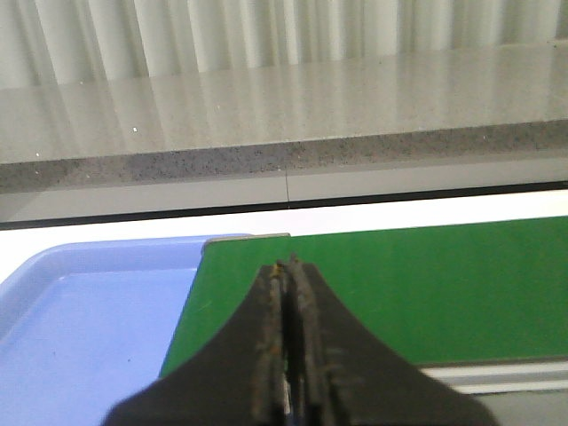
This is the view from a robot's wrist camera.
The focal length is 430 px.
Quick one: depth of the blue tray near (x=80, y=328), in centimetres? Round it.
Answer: 40cm.
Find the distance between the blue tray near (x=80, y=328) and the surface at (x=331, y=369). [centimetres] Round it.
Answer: 39cm.
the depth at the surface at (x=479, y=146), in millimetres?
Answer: 538mm.
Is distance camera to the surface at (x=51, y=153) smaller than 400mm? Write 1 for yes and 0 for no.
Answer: 0
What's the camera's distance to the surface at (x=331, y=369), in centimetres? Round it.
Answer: 7cm.
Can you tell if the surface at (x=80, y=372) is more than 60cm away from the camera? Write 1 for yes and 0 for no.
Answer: 0
